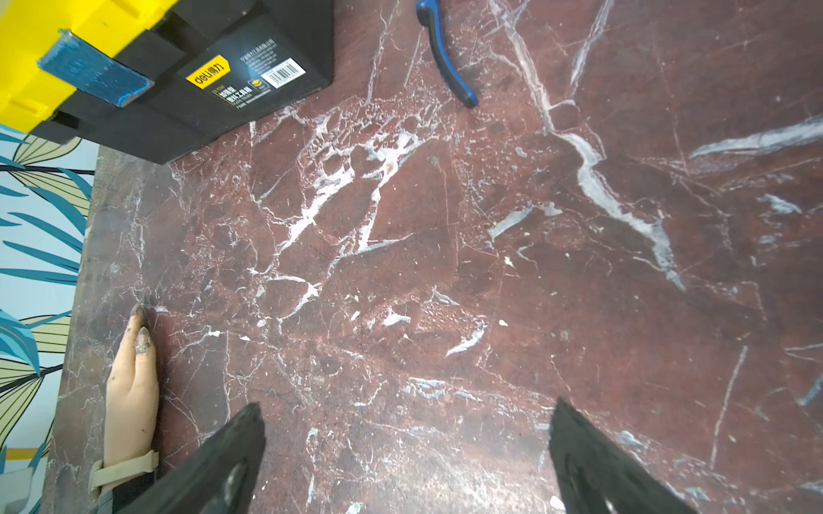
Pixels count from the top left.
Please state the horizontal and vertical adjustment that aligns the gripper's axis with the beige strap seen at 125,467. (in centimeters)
Left 30.0 centimeters, down 24.2 centimeters.
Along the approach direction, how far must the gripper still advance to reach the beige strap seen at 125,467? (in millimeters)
115 millimeters.
